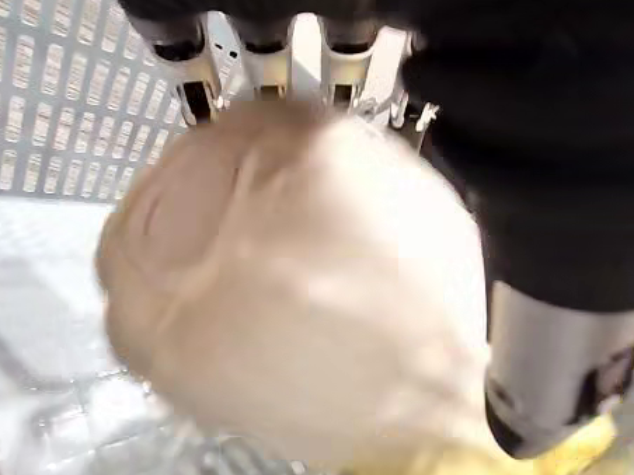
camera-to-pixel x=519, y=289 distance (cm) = 6.3
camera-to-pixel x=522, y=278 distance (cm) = 6.2
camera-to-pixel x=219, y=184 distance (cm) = 9.5
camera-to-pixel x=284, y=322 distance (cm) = 9.3
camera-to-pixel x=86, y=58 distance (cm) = 24.9
